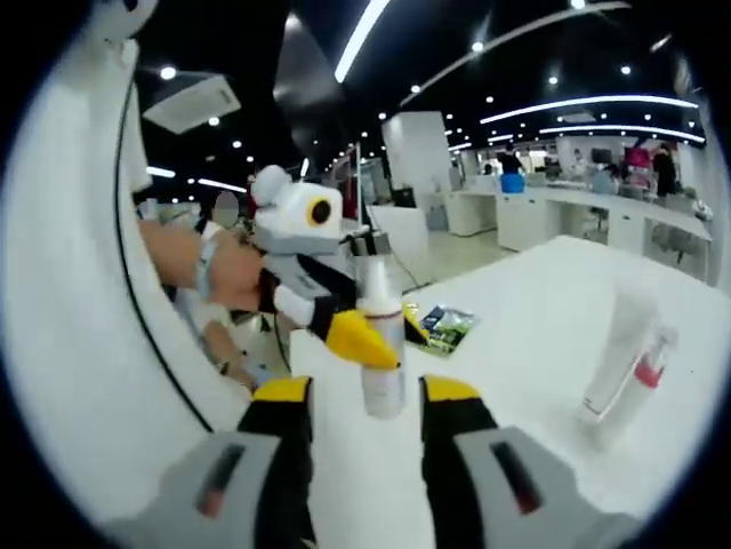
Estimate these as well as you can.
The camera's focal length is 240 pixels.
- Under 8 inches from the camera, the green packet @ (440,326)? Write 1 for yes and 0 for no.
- 0
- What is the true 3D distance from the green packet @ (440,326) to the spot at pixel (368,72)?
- 147.2 inches
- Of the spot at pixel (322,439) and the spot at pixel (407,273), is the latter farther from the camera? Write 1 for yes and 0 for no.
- 1
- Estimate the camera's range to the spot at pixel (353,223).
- 27.7 inches
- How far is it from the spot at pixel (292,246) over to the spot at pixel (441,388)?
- 6.2 inches
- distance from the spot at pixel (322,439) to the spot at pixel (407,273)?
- 80.4 inches
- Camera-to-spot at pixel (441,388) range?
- 3.6 inches
